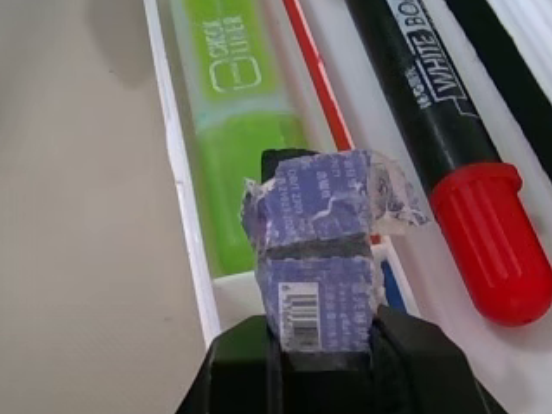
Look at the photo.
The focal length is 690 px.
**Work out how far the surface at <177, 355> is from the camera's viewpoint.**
Estimated at 14.8 cm.

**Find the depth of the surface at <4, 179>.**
Looks like 17.8 cm.

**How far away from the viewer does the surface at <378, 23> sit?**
18.2 cm, roughly.

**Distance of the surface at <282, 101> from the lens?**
About 16.8 cm.

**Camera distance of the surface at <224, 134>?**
It's 16.2 cm away.

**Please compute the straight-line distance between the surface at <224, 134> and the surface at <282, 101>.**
Roughly 1.7 cm in a straight line.

